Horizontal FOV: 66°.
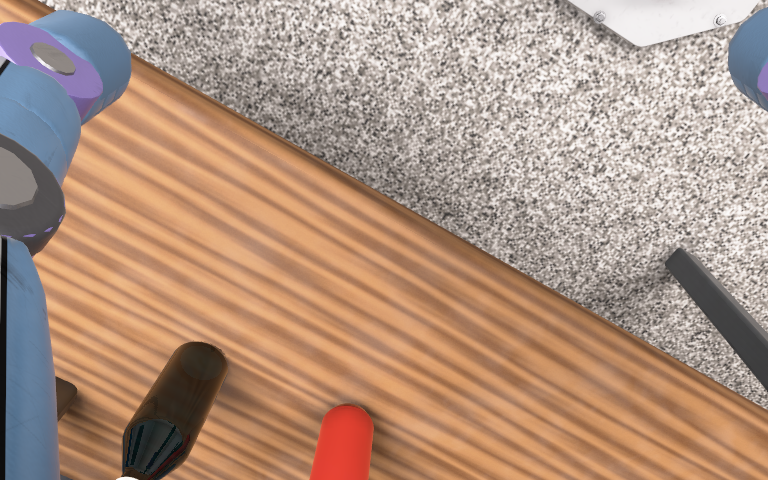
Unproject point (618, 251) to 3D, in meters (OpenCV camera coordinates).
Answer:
(0.594, 0.029, 1.510)

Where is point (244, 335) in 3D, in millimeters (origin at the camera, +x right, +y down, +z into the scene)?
(-153, 105, 655)

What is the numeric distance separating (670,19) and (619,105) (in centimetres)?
20.3

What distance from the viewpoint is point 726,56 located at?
130.2cm

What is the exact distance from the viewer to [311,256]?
609 millimetres

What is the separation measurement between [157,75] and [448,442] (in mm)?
508

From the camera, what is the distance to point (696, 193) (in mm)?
1435

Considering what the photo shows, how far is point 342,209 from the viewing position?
58.6cm

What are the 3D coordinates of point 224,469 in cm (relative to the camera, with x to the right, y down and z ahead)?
(-19.8, 28.5, 74.0)

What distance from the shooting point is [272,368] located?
0.671 metres

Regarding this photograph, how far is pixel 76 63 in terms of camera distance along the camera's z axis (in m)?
0.116

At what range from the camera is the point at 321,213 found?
589 millimetres

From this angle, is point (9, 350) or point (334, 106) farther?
point (334, 106)

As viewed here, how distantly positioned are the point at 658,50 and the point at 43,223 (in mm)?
1445

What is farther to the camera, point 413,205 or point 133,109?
point 413,205

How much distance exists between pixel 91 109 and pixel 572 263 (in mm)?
1512

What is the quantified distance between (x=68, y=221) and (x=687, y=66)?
4.173ft

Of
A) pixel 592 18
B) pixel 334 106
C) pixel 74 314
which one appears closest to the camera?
pixel 74 314

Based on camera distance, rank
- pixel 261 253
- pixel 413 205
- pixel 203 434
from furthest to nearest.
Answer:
1. pixel 413 205
2. pixel 203 434
3. pixel 261 253

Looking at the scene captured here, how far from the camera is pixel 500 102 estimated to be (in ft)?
4.499

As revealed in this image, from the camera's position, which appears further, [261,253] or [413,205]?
[413,205]

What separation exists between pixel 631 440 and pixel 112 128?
0.649 metres

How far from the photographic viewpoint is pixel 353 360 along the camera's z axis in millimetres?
660
